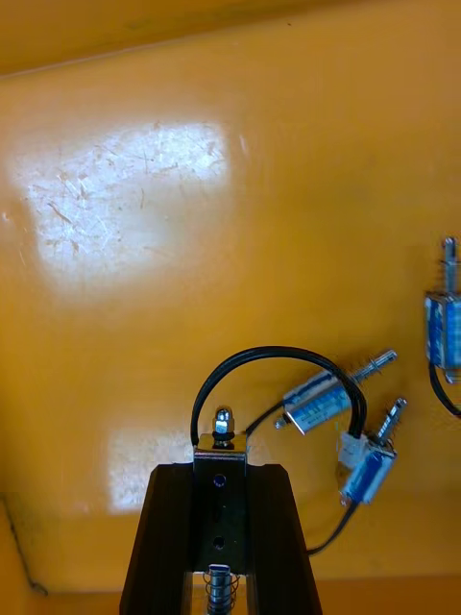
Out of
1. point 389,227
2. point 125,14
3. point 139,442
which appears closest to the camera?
point 125,14

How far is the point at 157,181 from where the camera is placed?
16.0cm

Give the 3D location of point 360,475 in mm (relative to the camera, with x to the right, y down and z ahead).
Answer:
(64, 81, 171)

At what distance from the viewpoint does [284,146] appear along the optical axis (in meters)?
0.153

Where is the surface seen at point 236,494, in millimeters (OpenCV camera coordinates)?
(4, 52, 99)

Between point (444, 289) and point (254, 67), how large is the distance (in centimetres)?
11.8

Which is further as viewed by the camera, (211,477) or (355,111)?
(355,111)

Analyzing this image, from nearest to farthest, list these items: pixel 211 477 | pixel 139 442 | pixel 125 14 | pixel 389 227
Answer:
pixel 211 477
pixel 125 14
pixel 389 227
pixel 139 442

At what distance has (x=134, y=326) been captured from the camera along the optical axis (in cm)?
17.6

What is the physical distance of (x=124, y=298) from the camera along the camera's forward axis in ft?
0.568

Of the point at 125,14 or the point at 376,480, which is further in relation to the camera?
the point at 376,480

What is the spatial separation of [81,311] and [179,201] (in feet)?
0.226

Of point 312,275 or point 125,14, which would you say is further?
point 312,275

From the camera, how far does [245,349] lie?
17.4cm

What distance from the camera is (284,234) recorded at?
16.1 cm

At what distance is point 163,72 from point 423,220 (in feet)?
0.400

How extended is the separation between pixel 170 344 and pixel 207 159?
83mm

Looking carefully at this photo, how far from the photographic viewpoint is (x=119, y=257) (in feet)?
0.555

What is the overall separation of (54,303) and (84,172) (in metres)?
0.061

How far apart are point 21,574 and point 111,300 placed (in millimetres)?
174

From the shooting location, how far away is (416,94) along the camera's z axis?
0.145 m

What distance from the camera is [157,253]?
16.7 centimetres

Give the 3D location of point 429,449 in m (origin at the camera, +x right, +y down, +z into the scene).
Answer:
(0.100, 0.072, 0.179)
